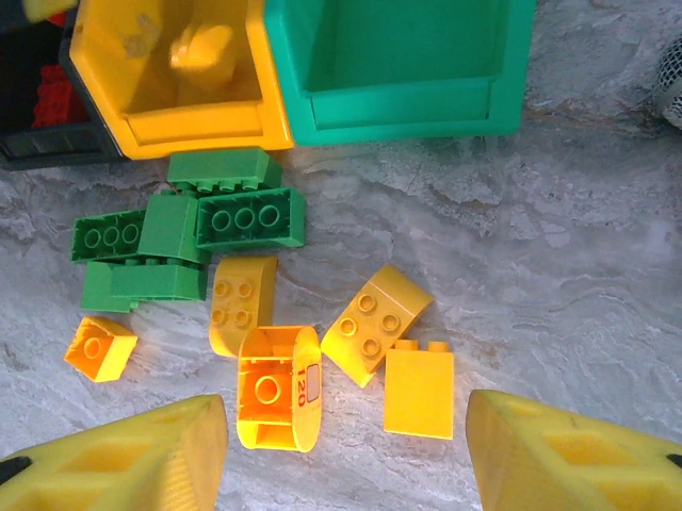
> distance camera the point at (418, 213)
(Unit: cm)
~24.2 cm
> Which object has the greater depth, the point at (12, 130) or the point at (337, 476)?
the point at (12, 130)
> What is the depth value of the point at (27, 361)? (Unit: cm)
~30.6 cm
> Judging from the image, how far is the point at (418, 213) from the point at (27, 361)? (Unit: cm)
~30.4 cm
